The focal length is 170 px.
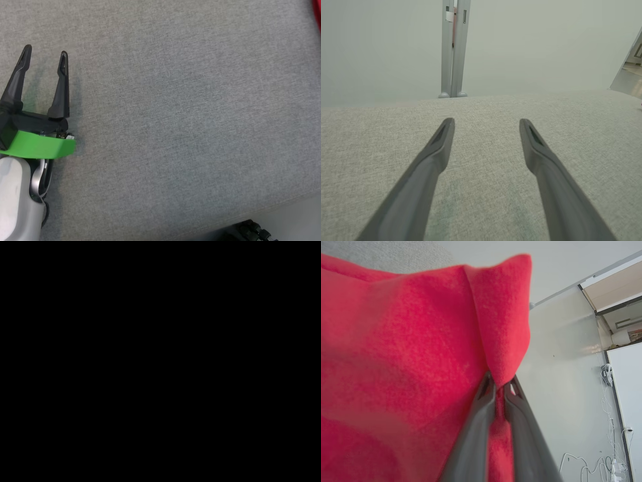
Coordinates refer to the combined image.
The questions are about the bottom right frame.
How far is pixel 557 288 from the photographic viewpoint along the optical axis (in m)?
0.675

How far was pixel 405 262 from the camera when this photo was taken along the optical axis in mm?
208

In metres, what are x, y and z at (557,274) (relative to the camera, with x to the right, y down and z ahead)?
(0.290, -0.333, 0.606)

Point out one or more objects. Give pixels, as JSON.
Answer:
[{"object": "red garment", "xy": [379, 368]}]

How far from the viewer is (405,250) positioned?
0.214 m

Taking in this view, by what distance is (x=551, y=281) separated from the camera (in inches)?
25.21

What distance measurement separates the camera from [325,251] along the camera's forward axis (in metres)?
0.148

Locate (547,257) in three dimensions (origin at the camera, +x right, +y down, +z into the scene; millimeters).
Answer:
(227, -359, 542)

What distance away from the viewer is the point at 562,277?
61.9 cm

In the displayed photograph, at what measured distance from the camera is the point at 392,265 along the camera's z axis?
0.636 ft

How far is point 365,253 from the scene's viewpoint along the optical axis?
17.4cm
